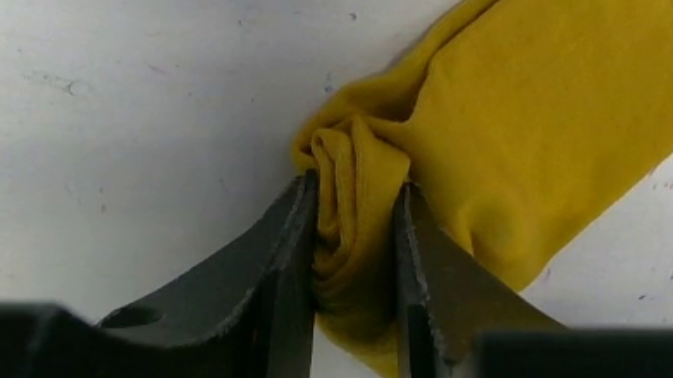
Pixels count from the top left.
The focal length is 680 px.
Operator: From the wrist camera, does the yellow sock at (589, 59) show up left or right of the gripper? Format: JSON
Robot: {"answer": "right"}
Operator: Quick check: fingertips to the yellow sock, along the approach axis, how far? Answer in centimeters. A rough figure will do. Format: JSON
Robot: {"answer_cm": 4}
